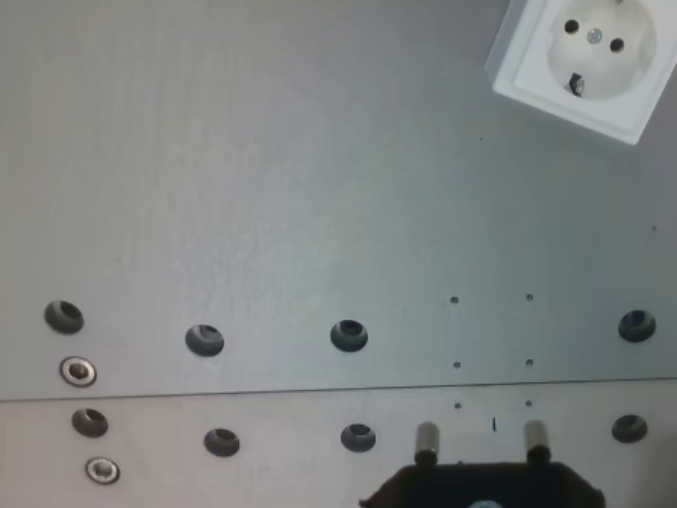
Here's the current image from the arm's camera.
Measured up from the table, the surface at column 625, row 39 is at 0.035 m.
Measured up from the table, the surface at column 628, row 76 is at 0.044 m.
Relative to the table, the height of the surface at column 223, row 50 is 0.000 m.
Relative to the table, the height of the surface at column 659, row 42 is 0.051 m.
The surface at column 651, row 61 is 0.050 m above the table.
